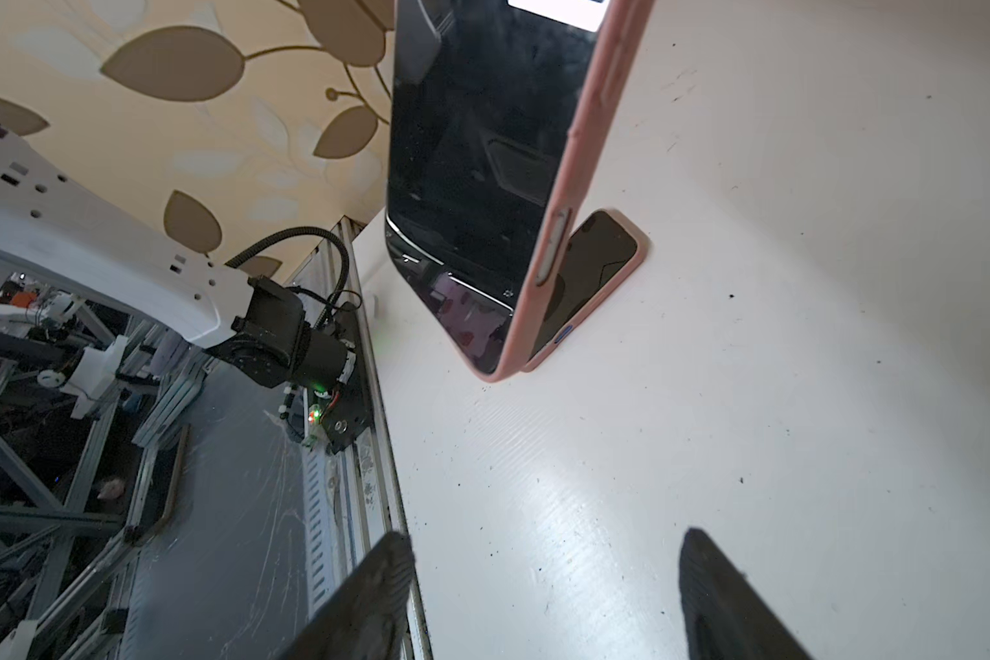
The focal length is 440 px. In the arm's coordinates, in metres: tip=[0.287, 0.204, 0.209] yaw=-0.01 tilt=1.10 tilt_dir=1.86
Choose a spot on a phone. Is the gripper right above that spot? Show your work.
Phone: pixel (523, 8)
Spot straight below the gripper: (723, 576)
Offset right in the picture ≈ 0.031 m (as if seen from straight overhead; perspective puts the point's pixel left of the landing spot)
Offset up in the picture ≈ 0.085 m
Picture right, in the arm's axes = (cos(yaw), sin(yaw)) = (cos(-0.01), sin(-0.01)) = (1.000, -0.010)
Picture up, in the arm's axes = (-sin(yaw), cos(yaw)) = (0.010, 1.000)
Move = offset right × picture right + offset up × picture up = 0.031 × (1.000, -0.010) + 0.085 × (0.010, 1.000) = (0.032, 0.085) m
Goal = tip + move = (0.287, 0.204) + (0.032, 0.085) = (0.319, 0.289) m
Distance to move = √(0.032² + 0.085²) = 0.091 m
Lined up (within 0.02 m)? 0.091 ≥ 0.02, so no
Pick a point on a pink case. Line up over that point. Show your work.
Pink case: pixel (636, 232)
Spot straight below the gripper: (723, 576)
Offset right in the picture ≈ -0.018 m
Offset up in the picture ≈ 0.244 m
Picture right, in the arm's axes = (cos(yaw), sin(yaw)) = (cos(-0.01), sin(-0.01)) = (1.000, -0.010)
Picture up, in the arm's axes = (-sin(yaw), cos(yaw)) = (0.010, 1.000)
Move = offset right × picture right + offset up × picture up = -0.018 × (1.000, -0.010) + 0.244 × (0.010, 1.000) = (-0.016, 0.244) m
Goal = tip + move = (0.287, 0.204) + (-0.016, 0.244) = (0.271, 0.448) m
Distance to move = √((-0.016)² + 0.244²) = 0.245 m
Lined up to begin with (within 0.02 m)? 0.245 ≥ 0.02, so no
